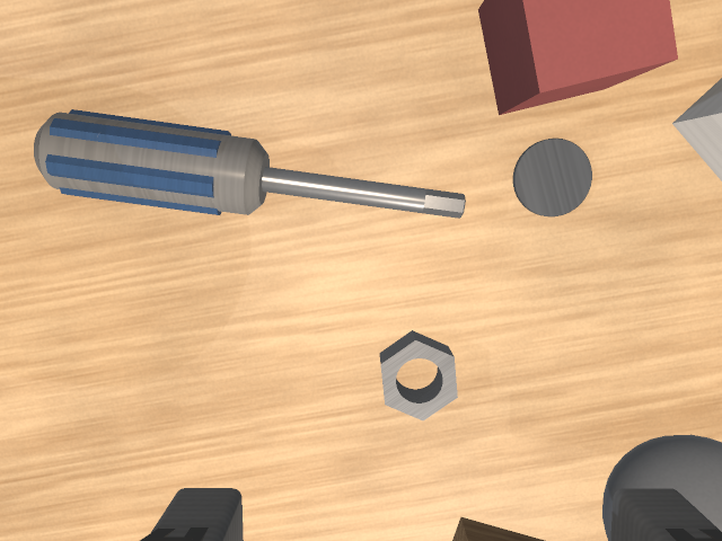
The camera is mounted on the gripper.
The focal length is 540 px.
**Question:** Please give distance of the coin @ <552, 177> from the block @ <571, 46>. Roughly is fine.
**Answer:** About 41 mm apart.

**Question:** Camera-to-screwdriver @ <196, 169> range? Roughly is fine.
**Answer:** About 125 mm.

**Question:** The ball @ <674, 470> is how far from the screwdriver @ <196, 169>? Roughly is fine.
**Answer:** They're about 131 mm apart.

